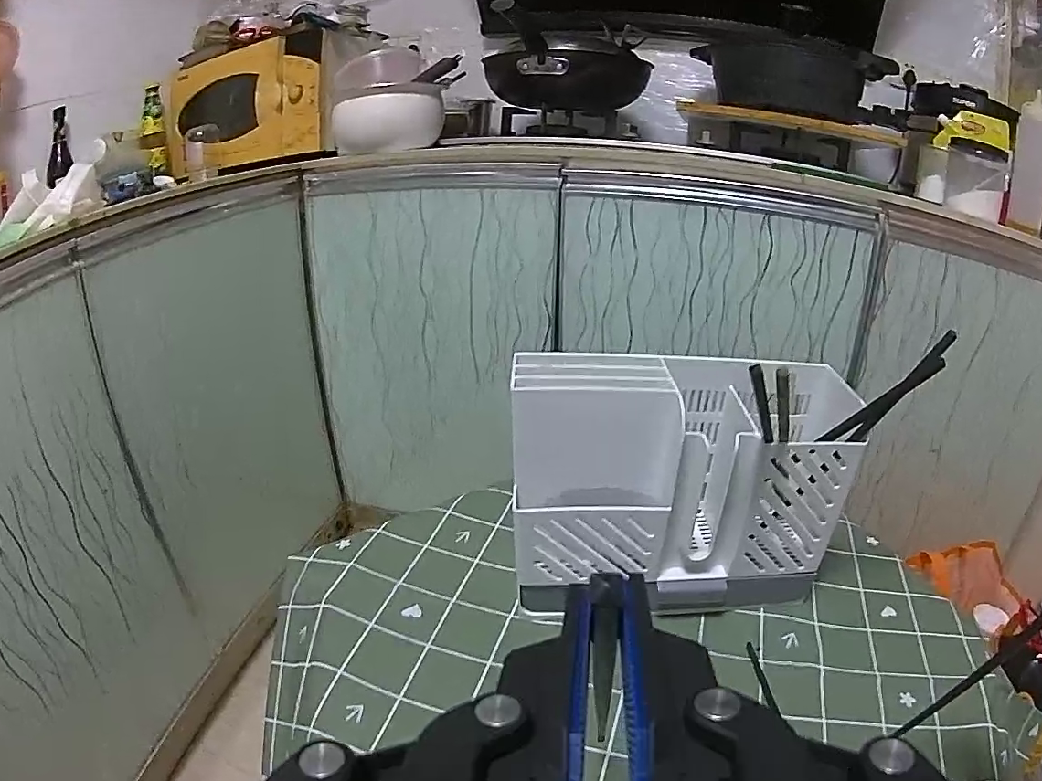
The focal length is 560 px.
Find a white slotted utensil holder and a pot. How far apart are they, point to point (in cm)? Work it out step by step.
White slotted utensil holder: pixel (646, 469), depth: about 36.5 cm
Pot: pixel (809, 78), depth: about 73.2 cm
Gap in the image plane: about 73.0 cm
Depth gap = 73.2 - 36.5 = 36.7 cm
Straight-line distance = sqrt(gap in the image plane^2 + depth gap^2) = sqrt(73.0^2 + 36.7^2) = 81.7 cm
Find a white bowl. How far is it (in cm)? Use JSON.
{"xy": [403, 115], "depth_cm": 69.5}
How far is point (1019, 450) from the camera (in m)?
0.758
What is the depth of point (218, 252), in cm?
62.6
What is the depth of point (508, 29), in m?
1.008
